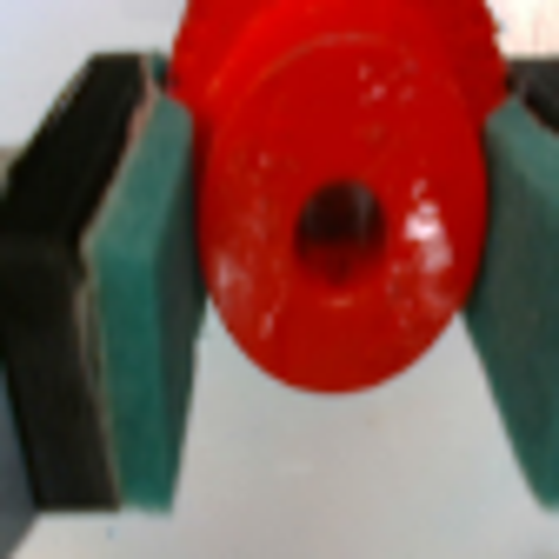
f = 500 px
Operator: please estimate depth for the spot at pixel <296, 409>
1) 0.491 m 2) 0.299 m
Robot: 2
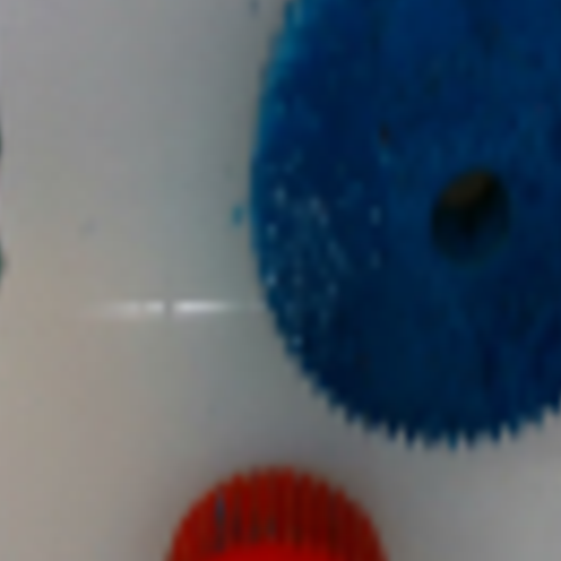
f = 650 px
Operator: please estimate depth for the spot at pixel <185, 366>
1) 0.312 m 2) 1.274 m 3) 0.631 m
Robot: 1
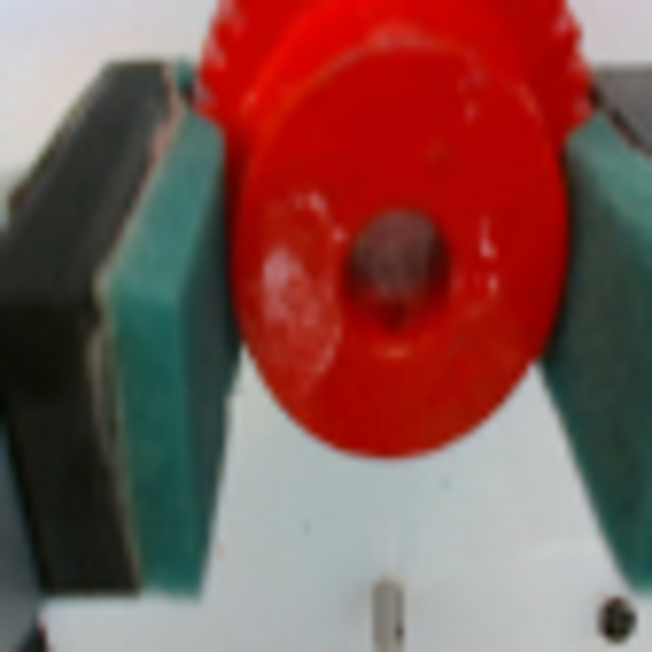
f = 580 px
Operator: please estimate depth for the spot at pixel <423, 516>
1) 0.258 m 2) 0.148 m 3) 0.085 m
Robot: 1
